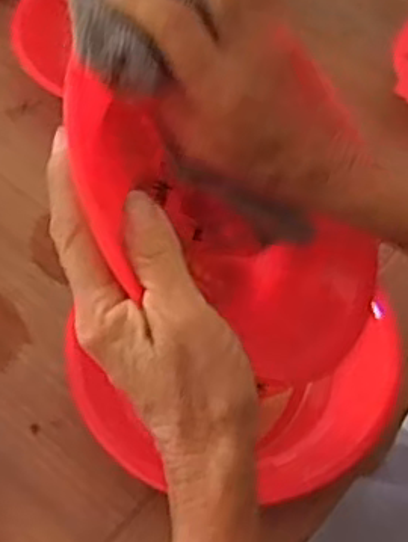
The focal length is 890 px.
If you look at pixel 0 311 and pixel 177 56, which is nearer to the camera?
pixel 177 56

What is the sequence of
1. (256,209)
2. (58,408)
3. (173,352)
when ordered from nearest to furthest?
1. (173,352)
2. (256,209)
3. (58,408)

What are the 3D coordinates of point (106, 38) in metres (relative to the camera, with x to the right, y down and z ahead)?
(-0.039, -0.093, 0.351)

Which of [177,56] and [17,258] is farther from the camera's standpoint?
[17,258]

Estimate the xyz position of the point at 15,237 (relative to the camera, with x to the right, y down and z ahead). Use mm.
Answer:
(-129, -23, 605)

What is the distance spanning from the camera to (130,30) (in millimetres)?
350

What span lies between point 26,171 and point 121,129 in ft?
0.791

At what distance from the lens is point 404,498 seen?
1381mm

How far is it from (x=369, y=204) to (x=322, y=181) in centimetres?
2.6

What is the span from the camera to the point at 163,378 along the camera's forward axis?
33.4cm

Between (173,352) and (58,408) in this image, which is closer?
(173,352)

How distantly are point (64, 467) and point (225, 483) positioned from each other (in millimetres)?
217

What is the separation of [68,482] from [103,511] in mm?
27

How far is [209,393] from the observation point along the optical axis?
33.4 cm

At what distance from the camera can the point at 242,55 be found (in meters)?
0.371

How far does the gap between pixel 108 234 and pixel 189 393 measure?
0.069 m

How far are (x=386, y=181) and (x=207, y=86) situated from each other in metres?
0.098

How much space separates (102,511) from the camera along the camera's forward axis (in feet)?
1.697

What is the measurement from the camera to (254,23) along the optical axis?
1.226ft

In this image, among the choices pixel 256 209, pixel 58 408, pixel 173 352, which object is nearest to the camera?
pixel 173 352

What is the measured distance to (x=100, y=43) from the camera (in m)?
0.352

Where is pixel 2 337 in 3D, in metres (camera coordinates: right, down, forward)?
(-0.130, 0.043, 0.569)

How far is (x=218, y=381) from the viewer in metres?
0.334
